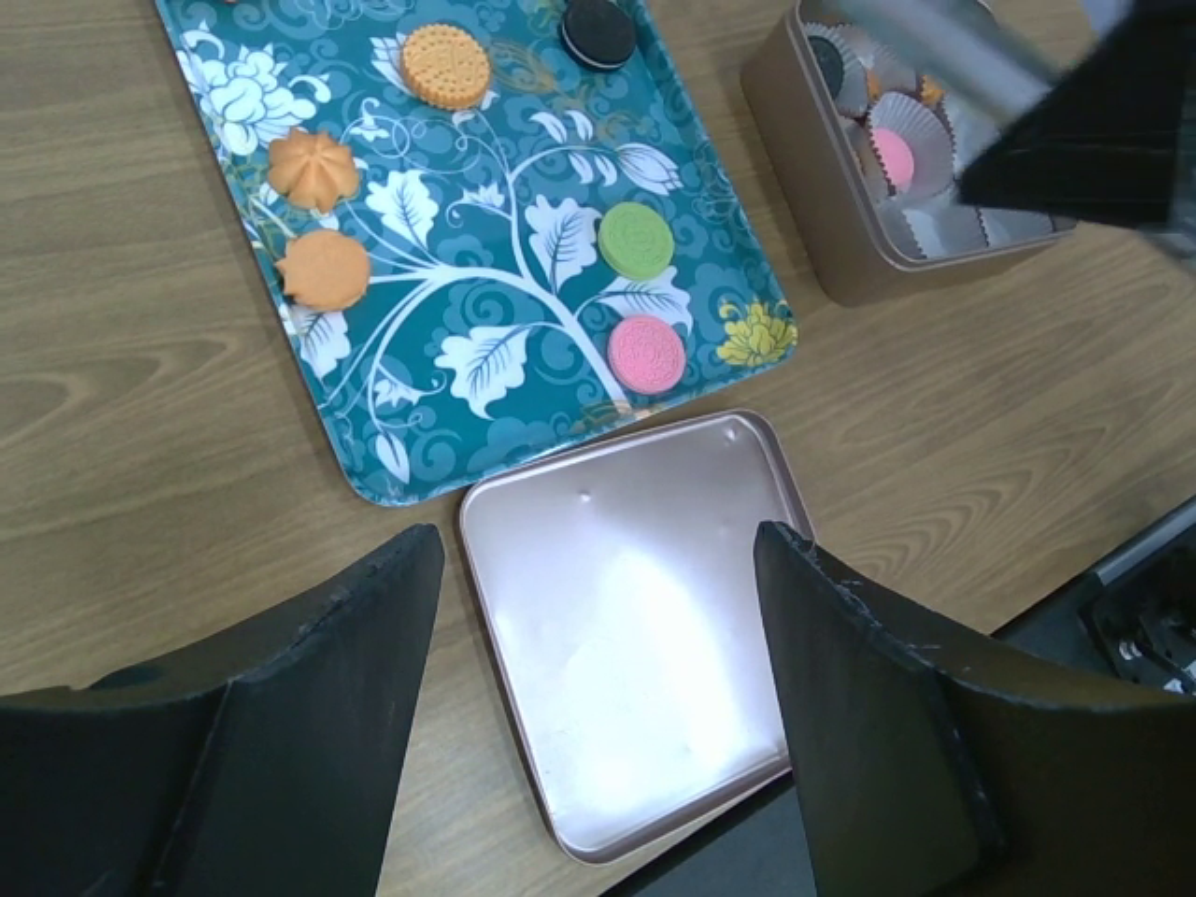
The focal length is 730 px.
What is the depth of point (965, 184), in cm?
28.0
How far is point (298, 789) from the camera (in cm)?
8.2
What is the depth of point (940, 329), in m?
0.49
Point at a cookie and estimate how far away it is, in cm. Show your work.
Position in the image: (636, 242)
Edge pixels: (607, 213), (664, 269)
Size in the image = √((664 - 607)² + (269 - 213)²) = 80 px
Real size ≈ 4.5 cm
Depth = focal length × real size / size in the image = 730 × 4.5 / 80 = 41.1 cm
